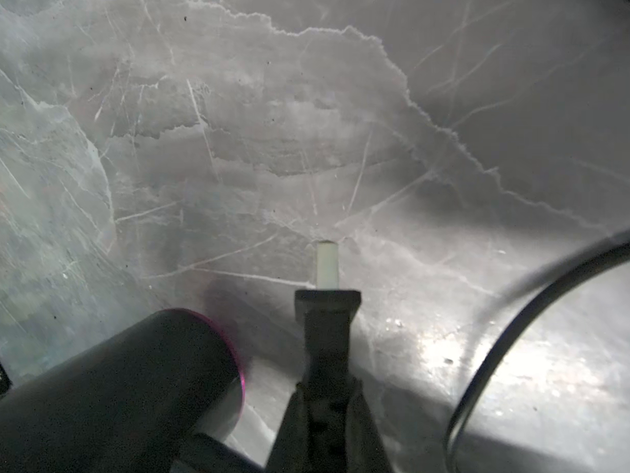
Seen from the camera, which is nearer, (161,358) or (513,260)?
(513,260)

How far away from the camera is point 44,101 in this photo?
0.236m

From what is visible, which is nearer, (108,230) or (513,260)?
(513,260)

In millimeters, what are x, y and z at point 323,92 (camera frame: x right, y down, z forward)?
(4, -56, 139)

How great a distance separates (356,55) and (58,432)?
16.1 cm

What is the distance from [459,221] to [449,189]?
12 mm

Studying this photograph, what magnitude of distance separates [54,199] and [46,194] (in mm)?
11

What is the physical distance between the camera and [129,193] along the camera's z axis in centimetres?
21.5

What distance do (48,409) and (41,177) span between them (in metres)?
0.205

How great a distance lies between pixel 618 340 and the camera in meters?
0.114

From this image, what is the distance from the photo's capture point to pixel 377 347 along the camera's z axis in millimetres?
158

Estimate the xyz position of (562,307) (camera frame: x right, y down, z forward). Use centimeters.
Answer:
(8.5, 2.2, 11.9)

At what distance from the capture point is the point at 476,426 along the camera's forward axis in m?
0.146

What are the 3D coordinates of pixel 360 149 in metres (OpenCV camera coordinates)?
(0.019, -0.033, 0.138)

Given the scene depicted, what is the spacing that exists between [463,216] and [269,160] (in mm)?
87

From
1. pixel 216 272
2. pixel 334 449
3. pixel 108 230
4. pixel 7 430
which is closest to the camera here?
pixel 334 449

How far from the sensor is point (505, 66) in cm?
10.8

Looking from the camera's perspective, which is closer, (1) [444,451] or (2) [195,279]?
(1) [444,451]

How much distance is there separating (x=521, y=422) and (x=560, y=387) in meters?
0.021

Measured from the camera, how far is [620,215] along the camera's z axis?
4.12 inches

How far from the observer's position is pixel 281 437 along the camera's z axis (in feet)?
0.264

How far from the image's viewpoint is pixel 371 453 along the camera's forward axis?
0.068 metres

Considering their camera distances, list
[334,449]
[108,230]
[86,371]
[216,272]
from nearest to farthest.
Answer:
[334,449]
[86,371]
[216,272]
[108,230]
